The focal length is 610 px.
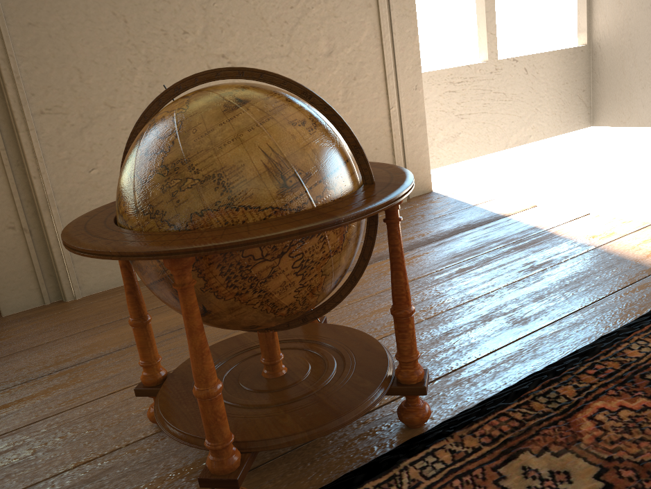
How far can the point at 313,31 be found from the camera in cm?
519

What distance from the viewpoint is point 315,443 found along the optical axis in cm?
241

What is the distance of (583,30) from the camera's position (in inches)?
335

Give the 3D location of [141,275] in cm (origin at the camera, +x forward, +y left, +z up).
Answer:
(210, 63, -10)

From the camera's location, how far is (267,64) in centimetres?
503

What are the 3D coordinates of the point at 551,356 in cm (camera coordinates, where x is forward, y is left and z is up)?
(278, -103, -51)

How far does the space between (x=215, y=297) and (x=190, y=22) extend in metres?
3.30

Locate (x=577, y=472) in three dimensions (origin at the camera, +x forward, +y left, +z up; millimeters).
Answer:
(1995, -825, -748)

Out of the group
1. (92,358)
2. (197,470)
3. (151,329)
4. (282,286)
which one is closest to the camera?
(282,286)

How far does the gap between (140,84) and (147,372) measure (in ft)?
8.66

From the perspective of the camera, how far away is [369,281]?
405 centimetres

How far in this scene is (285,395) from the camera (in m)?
2.34

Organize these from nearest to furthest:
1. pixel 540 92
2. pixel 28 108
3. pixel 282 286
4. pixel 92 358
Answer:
pixel 282 286 → pixel 92 358 → pixel 28 108 → pixel 540 92

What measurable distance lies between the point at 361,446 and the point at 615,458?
89cm

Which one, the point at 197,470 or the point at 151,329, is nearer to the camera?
the point at 197,470

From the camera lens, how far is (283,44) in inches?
200

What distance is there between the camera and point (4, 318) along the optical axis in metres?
4.36

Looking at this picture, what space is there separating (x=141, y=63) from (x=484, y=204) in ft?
10.2

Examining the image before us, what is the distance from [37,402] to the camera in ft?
10.1

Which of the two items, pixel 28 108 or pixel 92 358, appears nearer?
pixel 92 358

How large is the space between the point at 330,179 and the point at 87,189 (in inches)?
119

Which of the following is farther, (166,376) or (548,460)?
(166,376)

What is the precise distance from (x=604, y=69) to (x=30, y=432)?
27.4 ft
